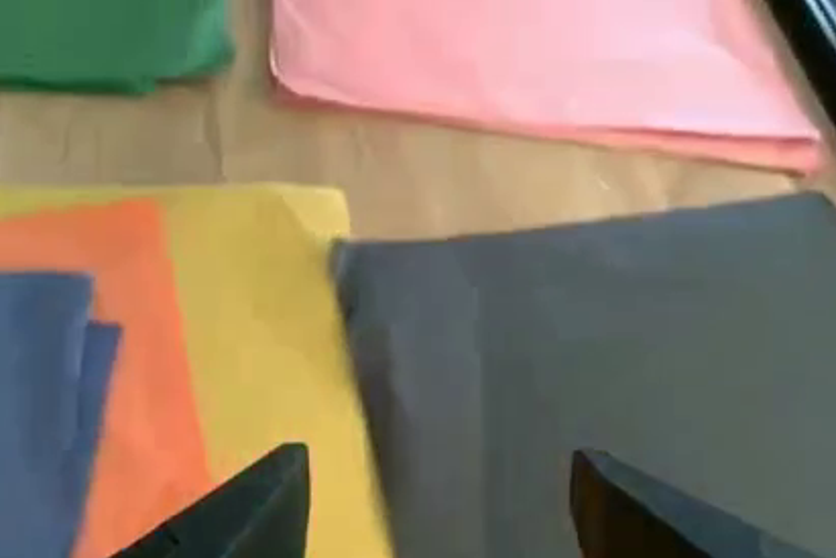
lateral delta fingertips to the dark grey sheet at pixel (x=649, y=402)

99 mm right

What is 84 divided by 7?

It's 12.

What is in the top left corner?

It is a green piece of material that looks like folded cloth.

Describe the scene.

Several flat, folded pieces of cloth-like material in green, pink, yellow, orange, blue and dark grey lie on a light brown surface. Two dark gripper fingers reach in from the bottom edge, and part of a shiny black object shows at the top right.

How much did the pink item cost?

I can't tell its price from the photo.

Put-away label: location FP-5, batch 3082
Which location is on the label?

The location on the label is FP-5.

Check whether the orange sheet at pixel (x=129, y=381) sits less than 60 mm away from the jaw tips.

no

